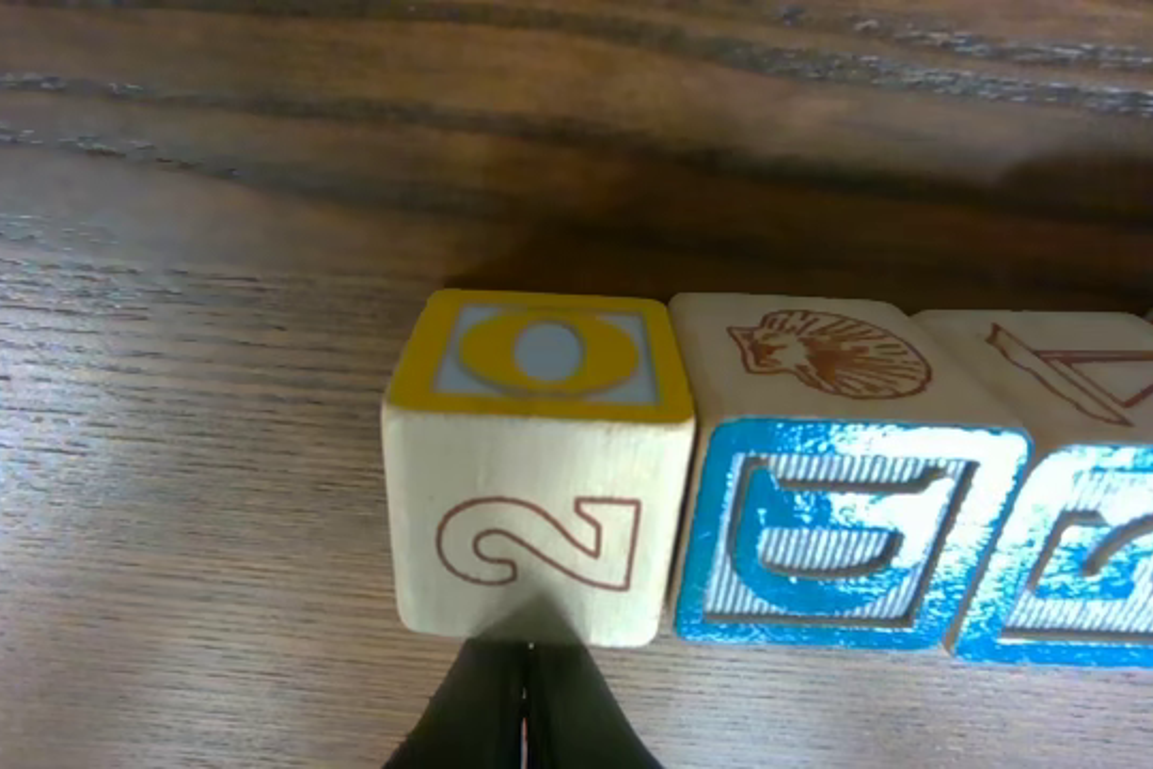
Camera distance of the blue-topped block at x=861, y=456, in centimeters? 6.5
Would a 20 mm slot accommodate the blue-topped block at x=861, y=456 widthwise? No.
